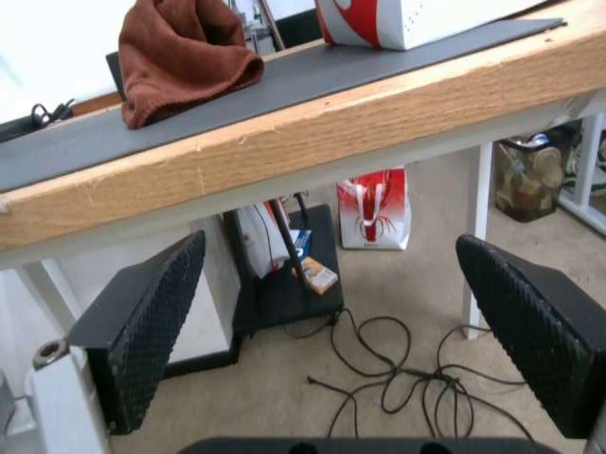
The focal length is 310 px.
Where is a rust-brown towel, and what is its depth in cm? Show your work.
Location: (184, 55)
Edges: (121, 70), (240, 23)
Span in the image = √((240 - 121)² + (70 - 23)²) = 128 px
Physical span ≈ 12.5 cm
Depth = focal length × physical span / span in the image = 310 × 12.5 / 128 = 30.3 cm
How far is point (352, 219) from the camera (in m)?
1.442
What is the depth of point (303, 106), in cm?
18.1
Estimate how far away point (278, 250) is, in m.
1.315
